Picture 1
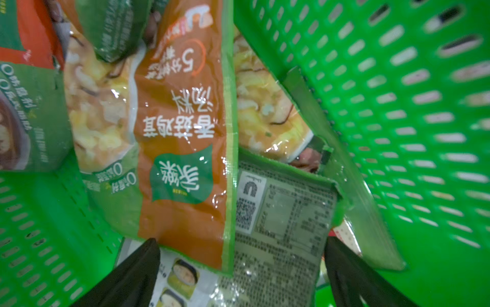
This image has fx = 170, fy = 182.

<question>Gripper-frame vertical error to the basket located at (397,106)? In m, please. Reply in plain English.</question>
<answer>I'd say 0.072 m up.</answer>
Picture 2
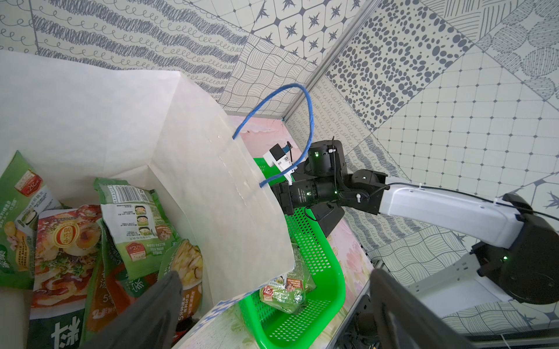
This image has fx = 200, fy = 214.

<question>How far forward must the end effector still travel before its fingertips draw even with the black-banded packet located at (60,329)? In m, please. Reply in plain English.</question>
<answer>The black-banded packet located at (60,329) is 0.058 m ahead.</answer>
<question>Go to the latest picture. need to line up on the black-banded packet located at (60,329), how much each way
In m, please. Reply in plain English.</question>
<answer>The move is 0.241 m left and 0.161 m down.</answer>
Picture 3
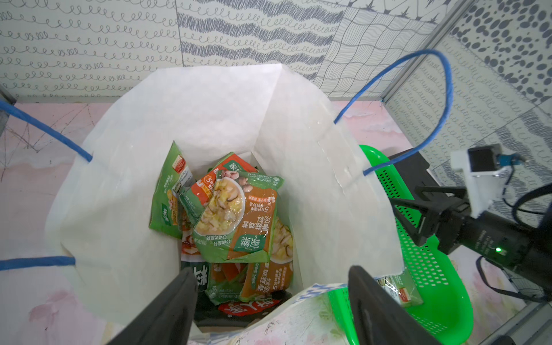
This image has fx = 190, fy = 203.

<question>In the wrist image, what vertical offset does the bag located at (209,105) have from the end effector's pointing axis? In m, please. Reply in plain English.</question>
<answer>That's 0.040 m up, gripper frame.</answer>
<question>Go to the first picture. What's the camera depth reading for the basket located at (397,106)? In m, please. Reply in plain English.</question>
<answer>Depth: 0.065 m.</answer>
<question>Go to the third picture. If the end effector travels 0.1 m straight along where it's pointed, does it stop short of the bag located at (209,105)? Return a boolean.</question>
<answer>True</answer>
